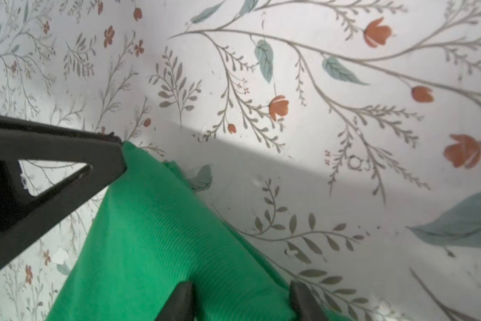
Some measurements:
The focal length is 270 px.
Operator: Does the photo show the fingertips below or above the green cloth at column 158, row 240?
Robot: below
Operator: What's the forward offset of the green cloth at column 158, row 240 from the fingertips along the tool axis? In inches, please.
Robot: 0.9 in
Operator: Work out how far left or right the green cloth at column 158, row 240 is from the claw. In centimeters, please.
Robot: 3.4 cm to the left
